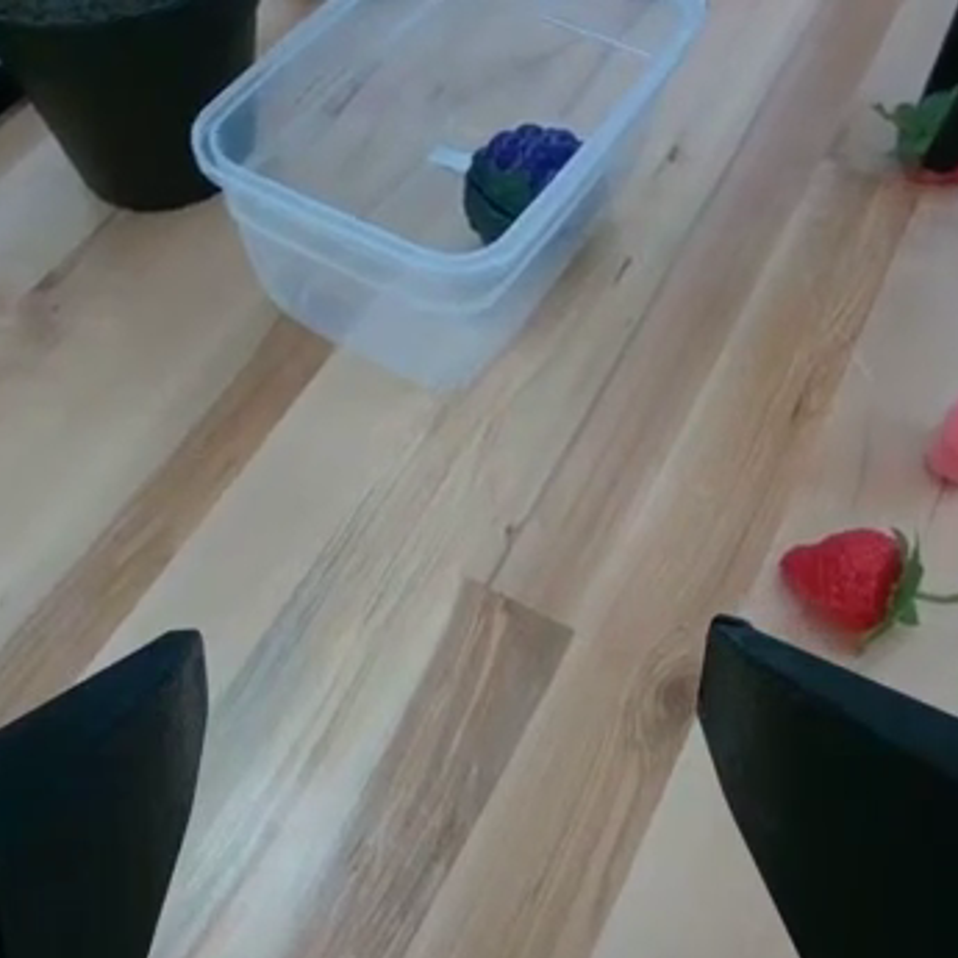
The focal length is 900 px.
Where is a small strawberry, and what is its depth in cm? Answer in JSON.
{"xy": [851, 573], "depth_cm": 27.3}
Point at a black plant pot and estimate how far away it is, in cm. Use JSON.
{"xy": [123, 65], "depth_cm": 32.3}
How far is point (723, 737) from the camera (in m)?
0.099
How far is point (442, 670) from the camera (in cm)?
28.8
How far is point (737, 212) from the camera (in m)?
0.384
